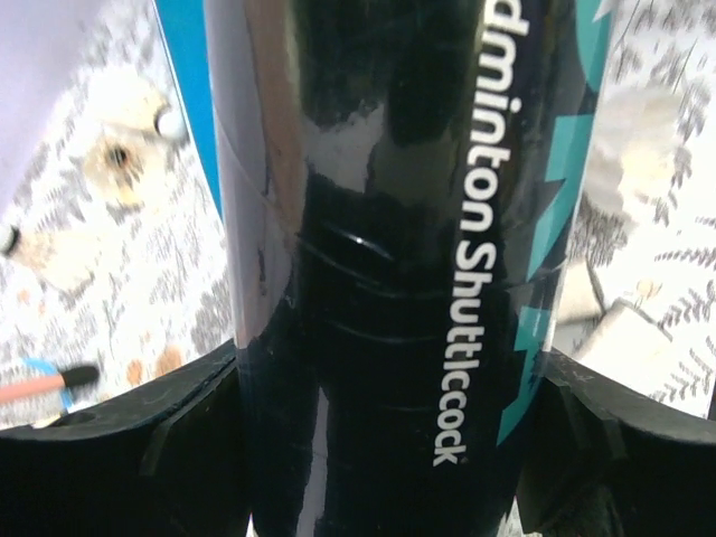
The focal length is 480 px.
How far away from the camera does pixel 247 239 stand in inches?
2.91

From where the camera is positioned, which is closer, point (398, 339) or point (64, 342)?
point (398, 339)

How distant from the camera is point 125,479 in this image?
0.227ft

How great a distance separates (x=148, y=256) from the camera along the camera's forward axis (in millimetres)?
439

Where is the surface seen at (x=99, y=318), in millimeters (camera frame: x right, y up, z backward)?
(-230, -45, -449)

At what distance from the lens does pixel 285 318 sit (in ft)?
0.24

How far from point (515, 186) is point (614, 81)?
0.876 ft

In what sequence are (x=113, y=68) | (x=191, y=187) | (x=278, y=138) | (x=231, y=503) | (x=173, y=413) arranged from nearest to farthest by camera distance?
(x=278, y=138), (x=173, y=413), (x=231, y=503), (x=191, y=187), (x=113, y=68)

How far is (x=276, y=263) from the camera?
0.233 ft

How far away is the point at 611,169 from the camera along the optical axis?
10.18 inches

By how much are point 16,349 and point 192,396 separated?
511mm

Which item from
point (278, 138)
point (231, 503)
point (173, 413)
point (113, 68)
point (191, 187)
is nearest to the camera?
point (278, 138)

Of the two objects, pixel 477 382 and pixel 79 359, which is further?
pixel 79 359

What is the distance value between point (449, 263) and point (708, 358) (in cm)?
21.6

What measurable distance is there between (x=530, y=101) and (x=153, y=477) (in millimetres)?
77

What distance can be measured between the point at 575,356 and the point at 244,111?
8.41 inches

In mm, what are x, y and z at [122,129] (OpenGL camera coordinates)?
(-214, 127, -460)

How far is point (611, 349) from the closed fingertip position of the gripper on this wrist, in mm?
124

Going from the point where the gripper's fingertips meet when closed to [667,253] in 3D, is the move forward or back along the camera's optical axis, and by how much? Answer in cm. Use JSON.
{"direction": "forward", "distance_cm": 8.4}

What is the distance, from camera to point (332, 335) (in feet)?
0.23

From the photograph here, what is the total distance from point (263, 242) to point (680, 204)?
247mm

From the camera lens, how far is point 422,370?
0.234 feet

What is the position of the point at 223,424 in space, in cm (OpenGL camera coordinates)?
(-2.8, -3.3, -10.2)

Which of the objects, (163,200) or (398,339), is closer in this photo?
(398,339)

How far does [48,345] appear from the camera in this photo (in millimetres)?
475

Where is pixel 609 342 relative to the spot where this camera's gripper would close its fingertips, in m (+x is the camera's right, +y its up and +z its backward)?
(0.106, -0.014, -0.065)

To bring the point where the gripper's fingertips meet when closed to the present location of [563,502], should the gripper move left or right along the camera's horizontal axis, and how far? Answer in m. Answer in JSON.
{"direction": "right", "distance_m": 0.030}
